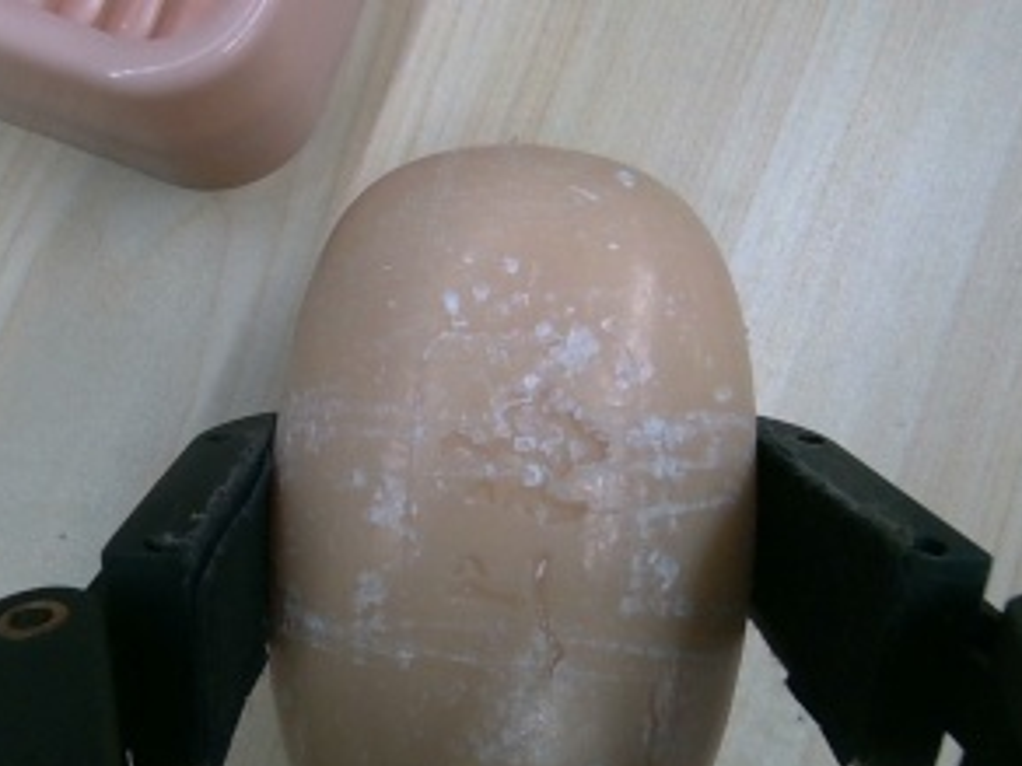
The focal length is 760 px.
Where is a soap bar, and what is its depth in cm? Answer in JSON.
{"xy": [516, 428], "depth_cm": 7.4}
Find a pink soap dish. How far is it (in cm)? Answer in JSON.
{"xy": [176, 85], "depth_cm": 10.4}
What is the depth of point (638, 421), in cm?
7.5
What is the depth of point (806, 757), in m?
0.132
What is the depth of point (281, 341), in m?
0.133
